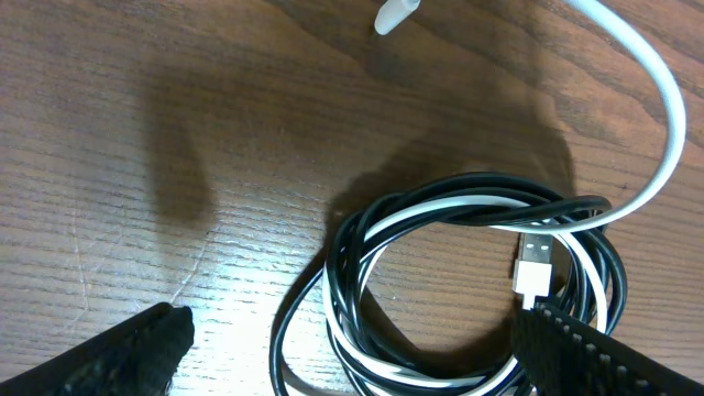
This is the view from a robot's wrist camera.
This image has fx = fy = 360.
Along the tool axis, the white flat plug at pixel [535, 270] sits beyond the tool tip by 4.8cm.
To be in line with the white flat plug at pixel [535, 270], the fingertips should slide 7.5cm right.
